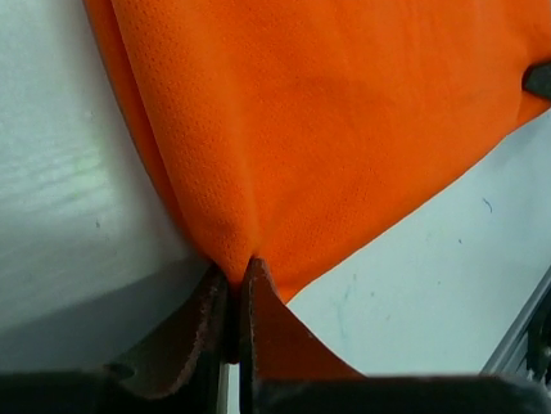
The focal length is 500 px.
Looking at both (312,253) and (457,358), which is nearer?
(312,253)

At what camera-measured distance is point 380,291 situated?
0.234m

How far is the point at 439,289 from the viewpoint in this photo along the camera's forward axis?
289 millimetres

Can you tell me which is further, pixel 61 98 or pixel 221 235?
pixel 221 235

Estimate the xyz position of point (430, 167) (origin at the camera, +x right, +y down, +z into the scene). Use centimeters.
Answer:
(6.8, -1.7, 22.0)

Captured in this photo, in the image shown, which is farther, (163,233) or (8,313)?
(163,233)

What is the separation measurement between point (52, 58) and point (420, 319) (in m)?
0.231

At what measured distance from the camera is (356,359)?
0.747ft

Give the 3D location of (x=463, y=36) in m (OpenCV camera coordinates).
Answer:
(0.084, -0.076, 0.221)

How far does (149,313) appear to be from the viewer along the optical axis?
0.136 meters

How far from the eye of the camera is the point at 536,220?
16.68 inches

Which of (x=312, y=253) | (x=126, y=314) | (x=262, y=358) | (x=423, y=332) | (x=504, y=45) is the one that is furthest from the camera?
(x=423, y=332)

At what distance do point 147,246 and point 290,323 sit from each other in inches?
2.07

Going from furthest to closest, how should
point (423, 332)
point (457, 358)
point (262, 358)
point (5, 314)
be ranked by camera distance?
point (457, 358) > point (423, 332) > point (5, 314) > point (262, 358)

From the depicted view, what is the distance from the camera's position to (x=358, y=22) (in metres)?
0.164

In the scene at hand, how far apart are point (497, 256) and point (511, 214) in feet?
0.117

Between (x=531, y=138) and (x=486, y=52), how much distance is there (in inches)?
6.51

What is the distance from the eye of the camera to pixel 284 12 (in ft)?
0.457

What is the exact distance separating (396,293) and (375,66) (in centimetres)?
11.8

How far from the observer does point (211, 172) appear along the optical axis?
4.98 inches

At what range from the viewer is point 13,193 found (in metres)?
0.104

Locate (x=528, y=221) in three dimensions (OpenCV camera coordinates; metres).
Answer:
(0.205, 0.012, 0.407)

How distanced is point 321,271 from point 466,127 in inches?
4.57
